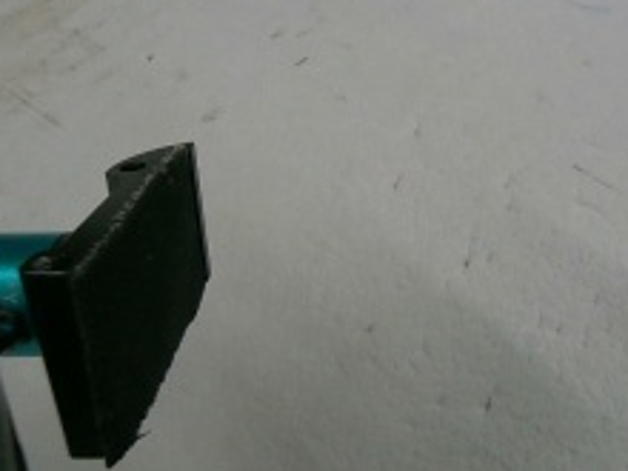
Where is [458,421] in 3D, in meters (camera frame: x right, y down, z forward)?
(0.028, 0.036, 0.118)

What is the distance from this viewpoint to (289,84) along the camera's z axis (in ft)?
0.57

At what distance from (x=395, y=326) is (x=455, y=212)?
0.03 metres

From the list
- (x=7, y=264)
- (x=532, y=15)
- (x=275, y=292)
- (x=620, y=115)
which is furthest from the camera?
(x=532, y=15)

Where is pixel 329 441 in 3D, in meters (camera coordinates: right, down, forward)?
(0.003, 0.039, 0.118)

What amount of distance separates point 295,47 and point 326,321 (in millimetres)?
90

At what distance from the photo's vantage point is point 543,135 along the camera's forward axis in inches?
6.24

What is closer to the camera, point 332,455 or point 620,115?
point 332,455

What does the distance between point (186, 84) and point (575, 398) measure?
0.13 meters

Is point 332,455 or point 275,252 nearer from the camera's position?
point 332,455

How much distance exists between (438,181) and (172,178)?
0.07m

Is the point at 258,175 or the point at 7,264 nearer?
the point at 7,264

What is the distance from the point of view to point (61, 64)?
0.18 meters

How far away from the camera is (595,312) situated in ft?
0.42

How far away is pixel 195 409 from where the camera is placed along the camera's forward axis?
12.3 centimetres

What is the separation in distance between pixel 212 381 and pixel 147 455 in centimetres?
1.7

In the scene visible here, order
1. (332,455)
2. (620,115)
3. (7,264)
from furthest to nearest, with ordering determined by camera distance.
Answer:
(620,115), (332,455), (7,264)

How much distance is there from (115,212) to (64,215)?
0.247 ft

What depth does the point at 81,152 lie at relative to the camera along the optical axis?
0.16 metres

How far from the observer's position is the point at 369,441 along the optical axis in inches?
4.61

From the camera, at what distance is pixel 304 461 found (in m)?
0.12

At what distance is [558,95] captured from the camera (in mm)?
167

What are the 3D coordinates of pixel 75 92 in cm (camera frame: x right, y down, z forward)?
(-6.5, -3.9, 17.6)
